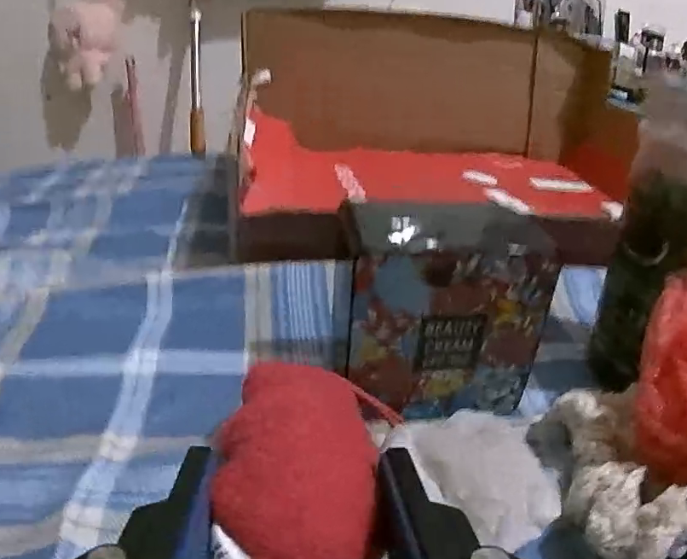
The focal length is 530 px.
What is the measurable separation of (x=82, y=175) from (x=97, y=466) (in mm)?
363

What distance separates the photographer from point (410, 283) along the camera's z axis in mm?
154

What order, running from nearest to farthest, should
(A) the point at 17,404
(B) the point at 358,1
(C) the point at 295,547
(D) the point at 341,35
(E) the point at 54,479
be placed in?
(C) the point at 295,547 < (E) the point at 54,479 < (A) the point at 17,404 < (D) the point at 341,35 < (B) the point at 358,1

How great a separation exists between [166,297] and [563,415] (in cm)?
17.8

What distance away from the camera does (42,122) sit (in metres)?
1.185

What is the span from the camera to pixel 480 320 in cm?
16.3

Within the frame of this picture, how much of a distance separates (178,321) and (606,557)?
7.41 inches

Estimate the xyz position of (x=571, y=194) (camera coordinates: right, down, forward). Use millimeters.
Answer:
(206, -79, 437)

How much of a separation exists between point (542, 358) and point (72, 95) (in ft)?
4.399

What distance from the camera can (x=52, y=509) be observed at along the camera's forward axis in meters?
0.126

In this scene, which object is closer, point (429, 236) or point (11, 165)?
point (429, 236)

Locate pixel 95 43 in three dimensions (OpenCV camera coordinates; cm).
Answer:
(-56.3, -56.9, 103.8)

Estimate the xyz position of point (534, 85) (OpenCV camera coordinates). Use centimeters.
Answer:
(19.7, -20.0, 48.7)

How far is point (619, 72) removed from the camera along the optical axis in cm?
119.5

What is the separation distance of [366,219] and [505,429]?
0.269 feet

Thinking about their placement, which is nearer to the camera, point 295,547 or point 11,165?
point 295,547

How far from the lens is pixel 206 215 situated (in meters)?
0.334

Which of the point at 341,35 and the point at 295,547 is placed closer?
the point at 295,547

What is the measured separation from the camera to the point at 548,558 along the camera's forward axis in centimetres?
12.6

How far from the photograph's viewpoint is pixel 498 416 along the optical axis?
0.180 m

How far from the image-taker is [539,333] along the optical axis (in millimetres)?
169

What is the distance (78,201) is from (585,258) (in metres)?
0.351

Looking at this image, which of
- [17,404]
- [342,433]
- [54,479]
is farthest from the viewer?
[17,404]
